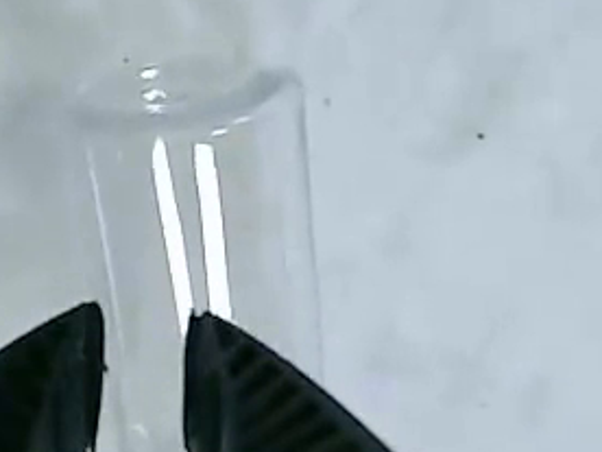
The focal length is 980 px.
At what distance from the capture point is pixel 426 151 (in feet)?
0.663

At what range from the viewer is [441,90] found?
0.651 ft

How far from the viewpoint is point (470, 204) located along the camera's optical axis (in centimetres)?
20.7

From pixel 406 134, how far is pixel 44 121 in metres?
0.072

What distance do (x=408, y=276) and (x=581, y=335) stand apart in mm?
41

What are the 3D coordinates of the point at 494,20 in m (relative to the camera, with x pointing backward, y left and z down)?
(-0.196, -0.037, -0.039)

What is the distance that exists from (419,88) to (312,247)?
0.038m

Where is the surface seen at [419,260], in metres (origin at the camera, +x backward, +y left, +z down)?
(-0.210, -0.025, 0.007)

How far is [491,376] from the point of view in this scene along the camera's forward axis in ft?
0.730

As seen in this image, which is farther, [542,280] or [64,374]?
[542,280]

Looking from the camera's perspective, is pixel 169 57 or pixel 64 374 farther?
pixel 169 57

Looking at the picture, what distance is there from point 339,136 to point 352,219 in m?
0.018

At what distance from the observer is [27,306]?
20.0cm

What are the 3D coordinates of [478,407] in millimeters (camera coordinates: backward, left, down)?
(-225, -39, 40)

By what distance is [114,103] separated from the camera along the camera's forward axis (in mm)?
188

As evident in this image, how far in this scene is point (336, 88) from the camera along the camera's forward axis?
0.195 meters

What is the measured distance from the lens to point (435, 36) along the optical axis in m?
0.195

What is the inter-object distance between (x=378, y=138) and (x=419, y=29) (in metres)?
0.022

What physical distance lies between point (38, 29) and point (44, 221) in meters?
0.038

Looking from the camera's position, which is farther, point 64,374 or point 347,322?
point 347,322

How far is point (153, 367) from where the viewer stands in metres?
0.210
